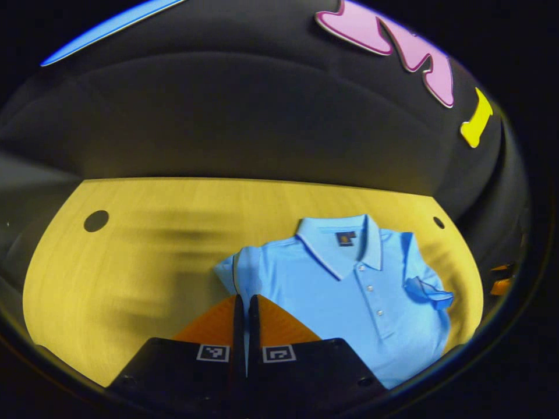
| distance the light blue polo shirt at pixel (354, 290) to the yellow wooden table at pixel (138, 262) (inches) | 11.9 |
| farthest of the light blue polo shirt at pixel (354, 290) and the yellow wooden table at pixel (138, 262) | light blue polo shirt |
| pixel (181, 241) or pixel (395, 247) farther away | pixel (395, 247) |
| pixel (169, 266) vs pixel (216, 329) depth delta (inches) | 4.7 |
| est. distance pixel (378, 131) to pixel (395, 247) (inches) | 9.5 |
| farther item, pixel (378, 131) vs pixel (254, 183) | pixel (254, 183) |
